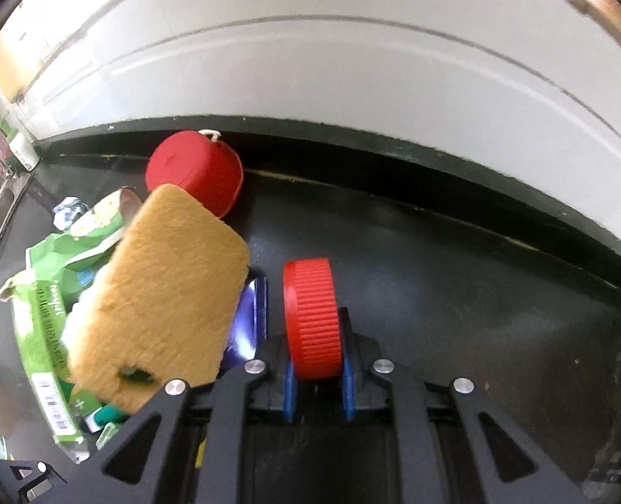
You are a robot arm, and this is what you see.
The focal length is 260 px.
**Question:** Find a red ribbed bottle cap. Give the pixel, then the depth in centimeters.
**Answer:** [314, 315], 8.4 centimeters

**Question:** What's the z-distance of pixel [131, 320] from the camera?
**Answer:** 8.1 centimeters, roughly.

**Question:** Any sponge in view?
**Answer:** yes

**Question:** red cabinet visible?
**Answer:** no

